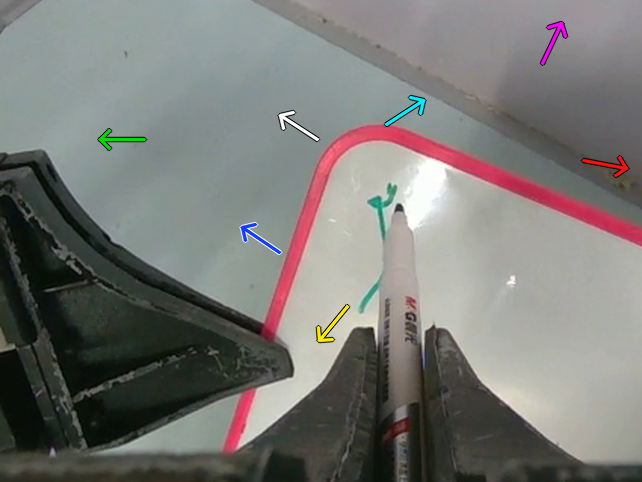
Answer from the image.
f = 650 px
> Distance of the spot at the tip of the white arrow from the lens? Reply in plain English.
The spot at the tip of the white arrow lies at roughly 54.3 cm from the camera.
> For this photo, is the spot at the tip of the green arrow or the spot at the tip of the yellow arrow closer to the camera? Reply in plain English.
Out of the spot at the tip of the green arrow and the spot at the tip of the yellow arrow, closest to the camera is the spot at the tip of the yellow arrow.
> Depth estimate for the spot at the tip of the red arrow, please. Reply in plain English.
The depth of the spot at the tip of the red arrow is 51.8 cm.
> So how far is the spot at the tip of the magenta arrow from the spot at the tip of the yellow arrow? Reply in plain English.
Straight-line distance, the spot at the tip of the magenta arrow to the spot at the tip of the yellow arrow: 33.0 cm.
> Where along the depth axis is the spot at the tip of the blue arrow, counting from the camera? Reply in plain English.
In this image, the depth of the spot at the tip of the blue arrow is roughly 49.1 cm.
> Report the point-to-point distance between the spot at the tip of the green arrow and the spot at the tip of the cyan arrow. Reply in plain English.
Between the spot at the tip of the green arrow and the spot at the tip of the cyan arrow, the distance is 26.0 cm.
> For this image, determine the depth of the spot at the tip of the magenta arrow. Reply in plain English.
The distance from the camera to the spot at the tip of the magenta arrow is 45.7 cm.
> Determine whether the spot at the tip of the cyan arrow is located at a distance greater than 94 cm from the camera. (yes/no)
No.
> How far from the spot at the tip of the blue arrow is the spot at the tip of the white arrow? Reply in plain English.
In the real scene, the spot at the tip of the white arrow and the spot at the tip of the blue arrow are separated by 10.8 cm, point to point.
